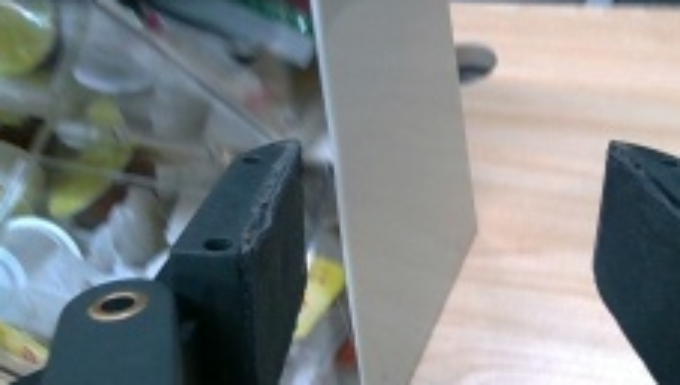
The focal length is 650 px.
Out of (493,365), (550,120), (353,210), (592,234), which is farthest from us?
(550,120)

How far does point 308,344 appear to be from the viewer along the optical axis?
0.235 metres

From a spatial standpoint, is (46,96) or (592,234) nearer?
(46,96)

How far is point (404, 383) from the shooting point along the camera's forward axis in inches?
10.54

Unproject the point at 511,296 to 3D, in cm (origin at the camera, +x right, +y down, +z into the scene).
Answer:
(7.8, 4.7, 29.1)

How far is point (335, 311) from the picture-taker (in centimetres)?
23.2

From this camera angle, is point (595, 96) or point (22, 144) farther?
point (595, 96)

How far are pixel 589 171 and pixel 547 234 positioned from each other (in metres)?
0.050

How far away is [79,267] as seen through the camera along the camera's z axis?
0.857ft

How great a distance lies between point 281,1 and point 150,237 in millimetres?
128

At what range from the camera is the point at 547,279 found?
0.293 m

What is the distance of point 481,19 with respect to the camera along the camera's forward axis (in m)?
0.471

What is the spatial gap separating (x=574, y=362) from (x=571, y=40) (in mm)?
246

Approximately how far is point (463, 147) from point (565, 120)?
4.48 inches

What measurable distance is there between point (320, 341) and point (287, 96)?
9.4cm

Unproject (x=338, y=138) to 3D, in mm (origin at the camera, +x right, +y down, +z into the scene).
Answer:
(0, -16, 188)

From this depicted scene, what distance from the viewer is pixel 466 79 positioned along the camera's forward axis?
0.420 m

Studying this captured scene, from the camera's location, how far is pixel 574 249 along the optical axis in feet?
0.987

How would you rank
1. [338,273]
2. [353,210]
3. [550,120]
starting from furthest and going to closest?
[550,120] > [338,273] > [353,210]

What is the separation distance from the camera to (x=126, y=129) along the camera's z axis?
269 mm

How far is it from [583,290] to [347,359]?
0.114 metres

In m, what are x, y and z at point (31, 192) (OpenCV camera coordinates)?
(-0.137, 0.000, 0.302)

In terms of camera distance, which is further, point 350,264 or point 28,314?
point 28,314
